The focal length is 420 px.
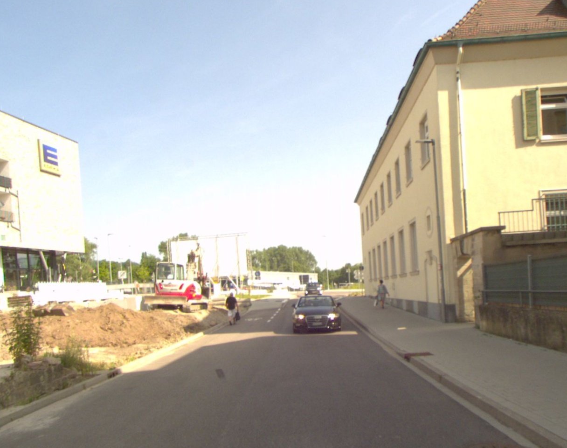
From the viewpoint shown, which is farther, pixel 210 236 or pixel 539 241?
pixel 210 236

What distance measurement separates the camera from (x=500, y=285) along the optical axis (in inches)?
404

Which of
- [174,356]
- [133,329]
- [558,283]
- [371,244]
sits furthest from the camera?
[371,244]

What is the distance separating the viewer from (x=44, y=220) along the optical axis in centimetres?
4364

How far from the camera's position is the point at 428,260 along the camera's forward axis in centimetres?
1582

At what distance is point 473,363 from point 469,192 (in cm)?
802

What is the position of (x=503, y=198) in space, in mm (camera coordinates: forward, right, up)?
(14098, 7330, 773)

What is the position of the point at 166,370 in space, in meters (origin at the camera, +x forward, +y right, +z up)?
(10.00, -2.83, -3.58)

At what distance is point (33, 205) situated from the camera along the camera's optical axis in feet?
140

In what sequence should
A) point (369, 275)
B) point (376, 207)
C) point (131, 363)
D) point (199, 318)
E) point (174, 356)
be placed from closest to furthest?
point (131, 363) → point (174, 356) → point (199, 318) → point (376, 207) → point (369, 275)

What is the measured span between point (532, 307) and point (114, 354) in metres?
10.8

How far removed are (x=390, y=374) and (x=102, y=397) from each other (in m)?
5.46

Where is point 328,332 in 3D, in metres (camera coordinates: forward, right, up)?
(15.51, 1.71, -4.13)

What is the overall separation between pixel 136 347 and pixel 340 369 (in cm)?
782

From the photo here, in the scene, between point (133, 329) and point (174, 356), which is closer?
point (174, 356)

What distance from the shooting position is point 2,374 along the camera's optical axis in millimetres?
7883

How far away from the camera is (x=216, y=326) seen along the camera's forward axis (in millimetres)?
20205

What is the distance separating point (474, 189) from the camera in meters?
14.2

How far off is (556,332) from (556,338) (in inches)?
4.6

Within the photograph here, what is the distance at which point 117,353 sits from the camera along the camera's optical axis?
39.8 ft

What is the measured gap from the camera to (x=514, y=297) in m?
9.54

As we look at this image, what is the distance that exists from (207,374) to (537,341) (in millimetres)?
6981
